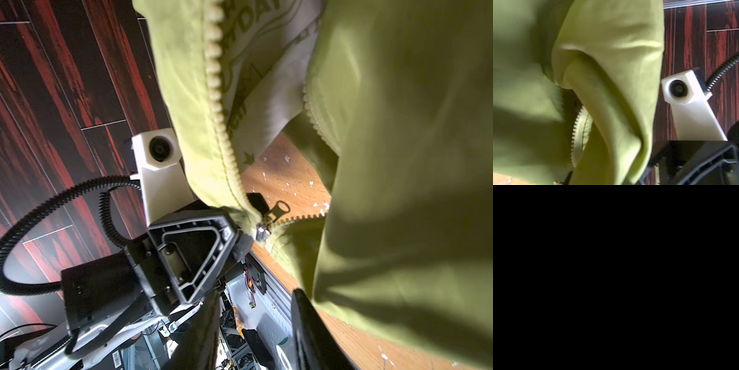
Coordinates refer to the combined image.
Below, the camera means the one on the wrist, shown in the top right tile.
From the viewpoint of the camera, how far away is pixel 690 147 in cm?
19.0

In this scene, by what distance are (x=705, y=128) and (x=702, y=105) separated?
0.025m

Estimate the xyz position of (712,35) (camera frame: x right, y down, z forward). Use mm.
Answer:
(368, -204, 664)

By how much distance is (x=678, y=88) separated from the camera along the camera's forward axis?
19.8cm

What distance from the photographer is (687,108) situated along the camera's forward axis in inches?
7.84

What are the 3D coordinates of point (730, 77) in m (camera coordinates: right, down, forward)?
(0.410, -0.053, 0.633)

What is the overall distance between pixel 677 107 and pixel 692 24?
0.602m

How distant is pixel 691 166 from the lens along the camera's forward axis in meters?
0.145

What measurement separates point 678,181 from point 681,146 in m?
0.064

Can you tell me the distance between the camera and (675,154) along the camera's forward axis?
19.5 centimetres

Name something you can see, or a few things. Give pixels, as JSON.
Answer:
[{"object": "pale zipper teeth", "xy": [578, 135]}]

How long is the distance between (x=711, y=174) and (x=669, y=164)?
0.142 feet

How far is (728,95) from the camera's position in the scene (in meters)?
0.627

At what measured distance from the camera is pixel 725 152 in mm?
158

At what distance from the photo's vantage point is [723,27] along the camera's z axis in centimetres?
65.7
